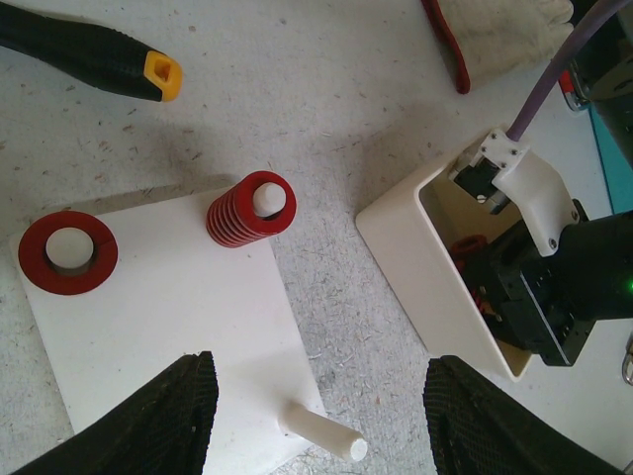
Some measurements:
Input: What's the depth to the work glove @ (495, 35)?
Output: 39.5 cm.
Input: How far from the white base plate @ (168, 307) is the short red spring @ (67, 251)?
Output: 7.5 cm.
Input: Who's closer to the camera, the bare white peg @ (323, 431) or the white box @ (435, 267)?
Output: The bare white peg.
